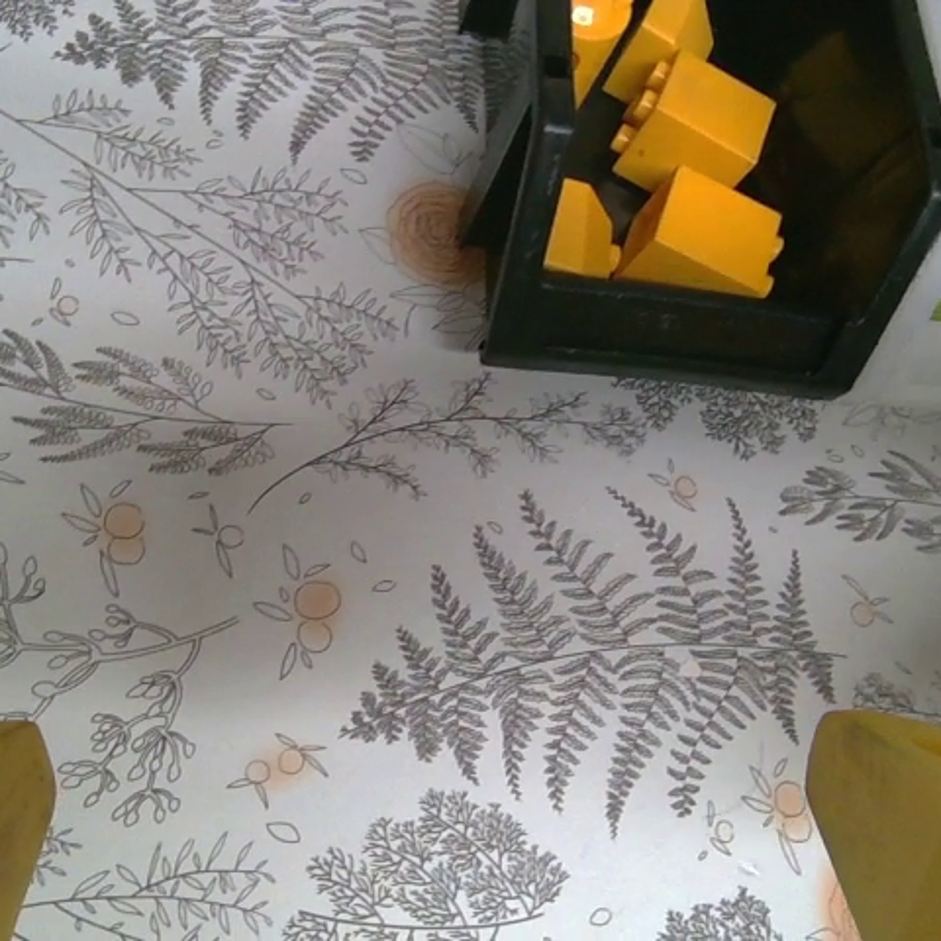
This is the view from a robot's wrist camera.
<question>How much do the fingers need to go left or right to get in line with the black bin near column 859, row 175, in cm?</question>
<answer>right 13.2 cm</answer>
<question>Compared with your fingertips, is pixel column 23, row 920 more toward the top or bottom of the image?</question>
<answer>bottom</answer>
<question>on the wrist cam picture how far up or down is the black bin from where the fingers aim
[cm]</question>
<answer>up 5.3 cm</answer>
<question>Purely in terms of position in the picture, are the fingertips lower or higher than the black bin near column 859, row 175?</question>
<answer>lower</answer>
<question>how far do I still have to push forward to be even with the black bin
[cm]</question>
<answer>roughly 17.6 cm</answer>
